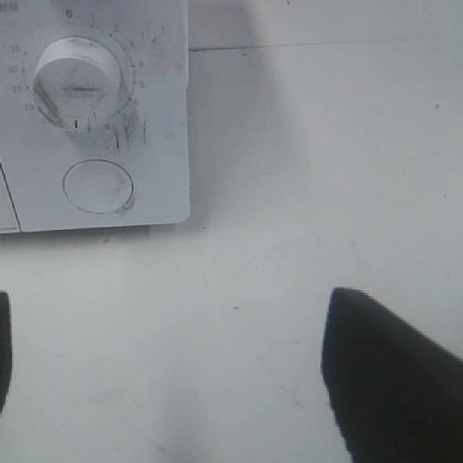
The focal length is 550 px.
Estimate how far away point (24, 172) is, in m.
0.277
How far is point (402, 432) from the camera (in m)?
0.088
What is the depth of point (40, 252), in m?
0.315
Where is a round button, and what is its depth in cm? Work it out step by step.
Pixel: (97, 185)
Opposite edges: (64, 186), (133, 186)
Size in the image = 133 − 64 = 69 px
Actual size ≈ 3.5 cm
Depth = focal length × actual size / size in the image = 550 × 3.5 / 69 = 27.9 cm
